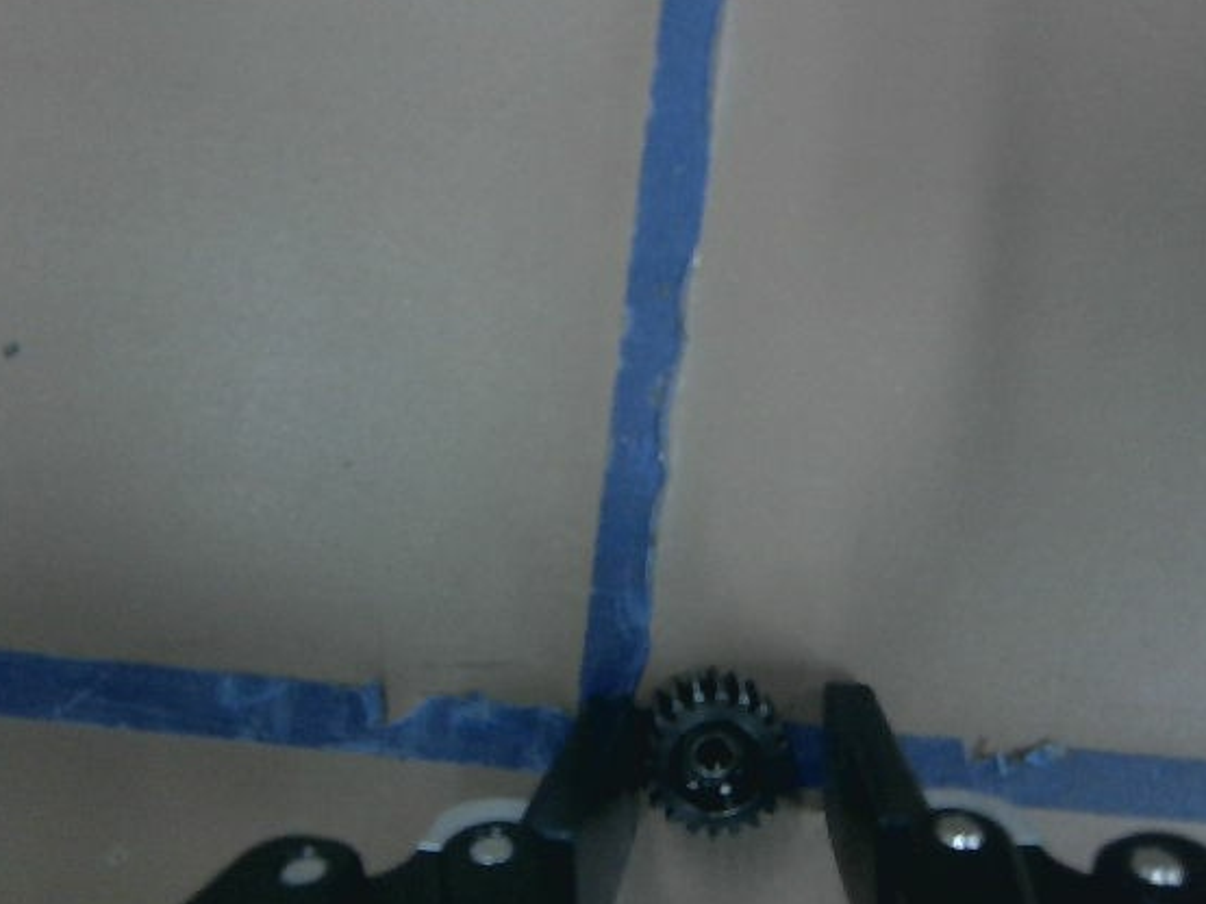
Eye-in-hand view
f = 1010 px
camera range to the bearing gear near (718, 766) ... 5.8 in.
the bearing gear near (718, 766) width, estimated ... 0.7 in.
